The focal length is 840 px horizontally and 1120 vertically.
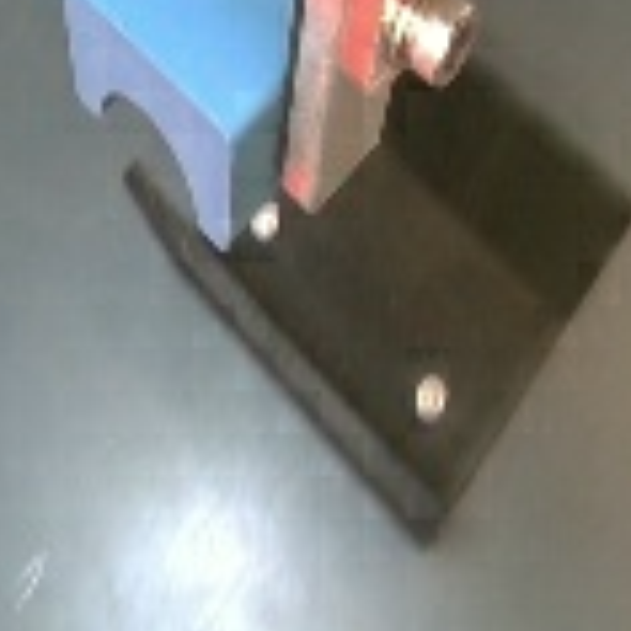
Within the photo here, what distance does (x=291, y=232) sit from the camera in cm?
31.6

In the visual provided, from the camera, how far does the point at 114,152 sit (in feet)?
1.093

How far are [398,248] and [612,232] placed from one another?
70mm

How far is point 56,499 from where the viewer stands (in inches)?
12.18

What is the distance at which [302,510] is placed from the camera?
30.5 centimetres

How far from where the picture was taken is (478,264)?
310mm

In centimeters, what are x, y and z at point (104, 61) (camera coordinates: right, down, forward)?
(-3.6, -3.3, 13.8)

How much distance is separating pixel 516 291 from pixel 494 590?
0.076 m

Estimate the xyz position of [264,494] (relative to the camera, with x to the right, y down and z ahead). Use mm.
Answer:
(-19, 48, 306)

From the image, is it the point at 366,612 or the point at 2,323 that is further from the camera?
the point at 2,323

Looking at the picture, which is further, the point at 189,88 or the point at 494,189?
the point at 494,189

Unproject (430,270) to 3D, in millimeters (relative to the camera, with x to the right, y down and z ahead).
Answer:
(40, -13, 310)

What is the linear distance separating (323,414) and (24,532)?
13.0cm

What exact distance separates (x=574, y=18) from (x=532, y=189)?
0.070m

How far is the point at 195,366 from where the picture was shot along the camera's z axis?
31.6 centimetres

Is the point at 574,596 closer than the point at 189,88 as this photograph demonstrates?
No

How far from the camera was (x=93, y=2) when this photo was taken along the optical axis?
0.429 feet

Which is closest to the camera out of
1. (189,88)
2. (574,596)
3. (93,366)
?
(189,88)

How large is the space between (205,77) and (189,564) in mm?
200

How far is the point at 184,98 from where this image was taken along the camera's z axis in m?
0.128

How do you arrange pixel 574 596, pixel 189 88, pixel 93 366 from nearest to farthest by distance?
pixel 189 88
pixel 574 596
pixel 93 366

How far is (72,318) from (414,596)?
147mm

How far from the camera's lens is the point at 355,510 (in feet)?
0.996
